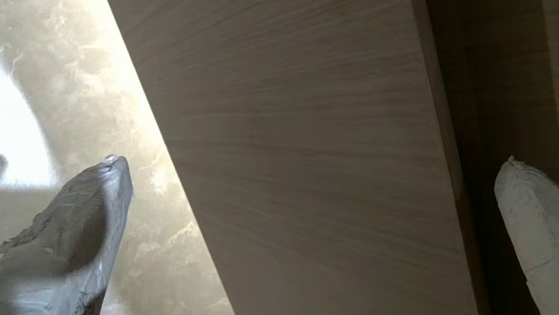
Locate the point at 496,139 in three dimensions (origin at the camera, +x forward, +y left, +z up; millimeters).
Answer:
(124, -56, 4)

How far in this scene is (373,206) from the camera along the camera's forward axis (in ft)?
0.51

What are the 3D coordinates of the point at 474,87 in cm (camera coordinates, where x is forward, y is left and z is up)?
(12.7, -5.0, 1.8)

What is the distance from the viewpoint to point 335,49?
0.474ft

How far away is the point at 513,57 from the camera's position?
0.11 m

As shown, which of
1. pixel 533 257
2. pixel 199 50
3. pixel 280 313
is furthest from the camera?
pixel 280 313

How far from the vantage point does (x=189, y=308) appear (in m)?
0.61

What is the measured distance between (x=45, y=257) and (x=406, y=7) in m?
0.10

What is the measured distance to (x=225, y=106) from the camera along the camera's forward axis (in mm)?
224

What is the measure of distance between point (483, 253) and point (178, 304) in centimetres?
52.8

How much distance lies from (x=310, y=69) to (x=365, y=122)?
2.7cm

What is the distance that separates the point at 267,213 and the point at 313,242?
36 mm

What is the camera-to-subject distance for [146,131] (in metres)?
0.58

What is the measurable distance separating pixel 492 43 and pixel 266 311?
0.713 feet

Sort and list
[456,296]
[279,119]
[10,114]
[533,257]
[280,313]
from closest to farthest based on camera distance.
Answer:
[533,257]
[456,296]
[279,119]
[280,313]
[10,114]

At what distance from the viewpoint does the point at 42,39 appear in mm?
518

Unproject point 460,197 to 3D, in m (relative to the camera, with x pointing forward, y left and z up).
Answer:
(0.127, -0.048, -0.011)

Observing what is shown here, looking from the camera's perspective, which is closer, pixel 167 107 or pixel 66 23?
pixel 167 107

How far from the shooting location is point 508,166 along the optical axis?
4.50 inches

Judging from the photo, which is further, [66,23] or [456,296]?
[66,23]

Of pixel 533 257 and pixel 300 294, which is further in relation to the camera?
pixel 300 294

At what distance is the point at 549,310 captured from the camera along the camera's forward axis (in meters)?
0.09

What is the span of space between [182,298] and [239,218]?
38.4 centimetres
